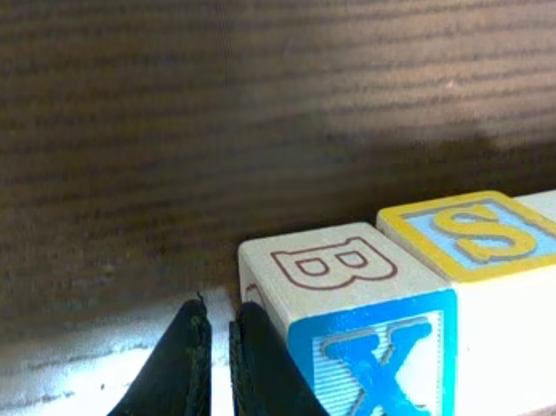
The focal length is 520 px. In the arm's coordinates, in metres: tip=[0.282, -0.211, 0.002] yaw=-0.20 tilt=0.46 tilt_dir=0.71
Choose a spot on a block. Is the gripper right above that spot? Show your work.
Block: at (358, 304)
Going straight down, the gripper lands at: (198, 301)
Error right in the picture: about 0.018 m
Error up in the picture: about 0.010 m
Picture right, in the arm's axes = (cos(yaw), sin(yaw)) = (cos(-0.20), sin(-0.20)) = (0.980, -0.199)
Picture up, in the arm's axes = (-sin(yaw), cos(yaw)) = (0.199, 0.980)
Move = error right * picture right + error up * picture up = 0.018 * (0.980, -0.199) + 0.010 * (0.199, 0.980) = (0.020, 0.006) m
Goal = tip + move = (0.282, -0.211) + (0.020, 0.006) = (0.302, -0.205) m
Length of the move = sqrt(0.020^2 + 0.006^2) = 0.021 m
Lined up (within 0.02 m)? 0.021 >= 0.02, so no
